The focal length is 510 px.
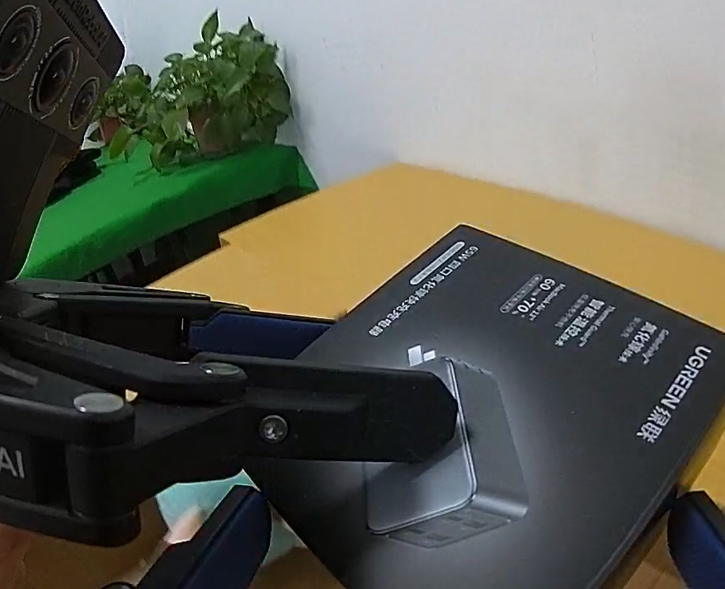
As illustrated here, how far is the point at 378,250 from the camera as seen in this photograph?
0.666 m

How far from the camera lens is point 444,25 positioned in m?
0.774

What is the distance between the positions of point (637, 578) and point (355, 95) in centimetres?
99.7

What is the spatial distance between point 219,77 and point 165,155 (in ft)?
0.933

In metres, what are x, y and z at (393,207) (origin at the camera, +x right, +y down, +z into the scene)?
(0.045, -0.136, 0.790)

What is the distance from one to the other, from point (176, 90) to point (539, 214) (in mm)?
907

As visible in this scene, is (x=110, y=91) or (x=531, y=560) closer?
(x=531, y=560)

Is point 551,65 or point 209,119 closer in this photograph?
point 551,65

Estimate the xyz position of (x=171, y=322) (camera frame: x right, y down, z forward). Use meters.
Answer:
(-0.064, 0.008, 0.160)

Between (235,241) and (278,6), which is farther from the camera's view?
(278,6)

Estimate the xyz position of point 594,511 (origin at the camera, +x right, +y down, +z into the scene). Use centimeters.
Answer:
(4.8, 4.6, 9.3)

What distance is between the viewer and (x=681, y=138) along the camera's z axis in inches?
21.98

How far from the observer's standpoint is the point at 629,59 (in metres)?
0.566

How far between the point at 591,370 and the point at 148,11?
2.140 m

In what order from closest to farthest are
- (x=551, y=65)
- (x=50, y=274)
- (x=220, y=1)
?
(x=551, y=65)
(x=50, y=274)
(x=220, y=1)

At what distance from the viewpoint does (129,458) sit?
69 millimetres

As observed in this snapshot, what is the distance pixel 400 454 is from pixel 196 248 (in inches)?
47.06

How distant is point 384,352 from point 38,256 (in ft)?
3.545

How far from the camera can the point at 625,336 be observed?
12.0 cm

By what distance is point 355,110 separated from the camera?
1.037 m

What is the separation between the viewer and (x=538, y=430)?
4.37 inches

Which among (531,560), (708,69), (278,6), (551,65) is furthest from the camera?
(278,6)

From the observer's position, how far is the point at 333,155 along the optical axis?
1.163 metres
